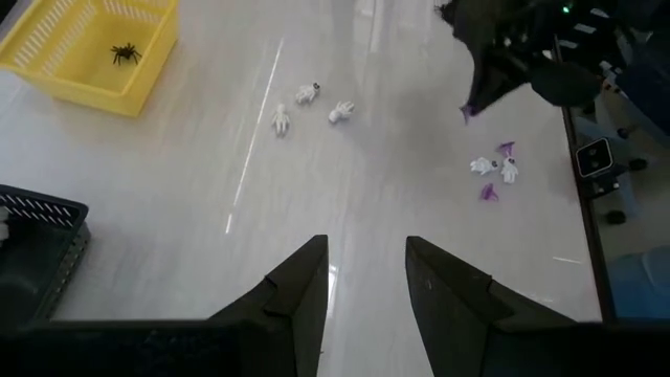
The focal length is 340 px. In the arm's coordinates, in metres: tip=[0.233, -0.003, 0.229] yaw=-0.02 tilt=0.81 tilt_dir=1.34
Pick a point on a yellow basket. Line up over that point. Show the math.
Yellow basket: pixel (64, 36)
Where the gripper would land: (297, 316)
Gap right in the picture ≈ -0.261 m
Gap up in the picture ≈ 0.269 m
Picture right, in the arm's axes = (cos(yaw), sin(yaw)) = (cos(-0.02), sin(-0.02)) = (1.000, -0.020)
Picture up, in the arm's axes = (-sin(yaw), cos(yaw)) = (0.020, 1.000)
Move = gap right * picture right + gap up * picture up = -0.261 * (1.000, -0.020) + 0.269 * (0.020, 1.000) = (-0.256, 0.274) m
Target = tip + move = (0.233, -0.003) + (-0.256, 0.274) = (-0.023, 0.271) m
Distance to move = sqrt((-0.256)^2 + 0.274^2) = 0.375 m
Lined up to begin with (within 0.02 m)? 0.375 >= 0.02, so no
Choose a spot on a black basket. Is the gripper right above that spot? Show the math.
Black basket: pixel (43, 247)
Where the gripper would land: (297, 316)
Gap right in the picture ≈ -0.223 m
Gap up in the picture ≈ 0.051 m
Picture right, in the arm's axes = (cos(yaw), sin(yaw)) = (cos(-0.02), sin(-0.02)) = (1.000, -0.020)
Picture up, in the arm's axes = (-sin(yaw), cos(yaw)) = (0.020, 1.000)
Move = gap right * picture right + gap up * picture up = -0.223 * (1.000, -0.020) + 0.051 * (0.020, 1.000) = (-0.222, 0.055) m
Target = tip + move = (0.233, -0.003) + (-0.222, 0.055) = (0.011, 0.052) m
Distance to move = sqrt((-0.222)^2 + 0.055^2) = 0.229 m
Lined up (within 0.02 m)? 0.229 >= 0.02, so no
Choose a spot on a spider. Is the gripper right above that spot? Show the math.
Spider: pixel (127, 51)
Where the gripper would land: (297, 316)
Gap right in the picture ≈ -0.208 m
Gap up in the picture ≈ 0.276 m
Picture right, in the arm's axes = (cos(yaw), sin(yaw)) = (cos(-0.02), sin(-0.02)) = (1.000, -0.020)
Picture up, in the arm's axes = (-sin(yaw), cos(yaw)) = (0.020, 1.000)
Move = gap right * picture right + gap up * picture up = -0.208 * (1.000, -0.020) + 0.276 * (0.020, 1.000) = (-0.202, 0.280) m
Target = tip + move = (0.233, -0.003) + (-0.202, 0.280) = (0.031, 0.277) m
Distance to move = sqrt((-0.202)^2 + 0.280^2) = 0.345 m
Lined up (within 0.02 m)? 0.345 >= 0.02, so no
